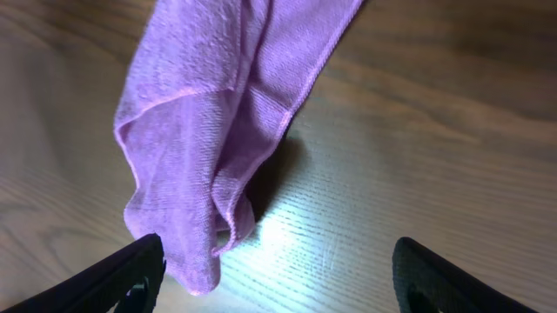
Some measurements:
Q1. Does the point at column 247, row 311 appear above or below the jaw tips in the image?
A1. below

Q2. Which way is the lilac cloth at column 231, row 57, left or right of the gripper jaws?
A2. left

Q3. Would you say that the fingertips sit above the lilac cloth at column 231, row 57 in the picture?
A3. no

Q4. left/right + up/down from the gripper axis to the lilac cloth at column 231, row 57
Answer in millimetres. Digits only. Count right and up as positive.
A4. [-30, 52]

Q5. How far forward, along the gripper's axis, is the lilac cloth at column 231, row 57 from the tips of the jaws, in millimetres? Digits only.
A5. 123

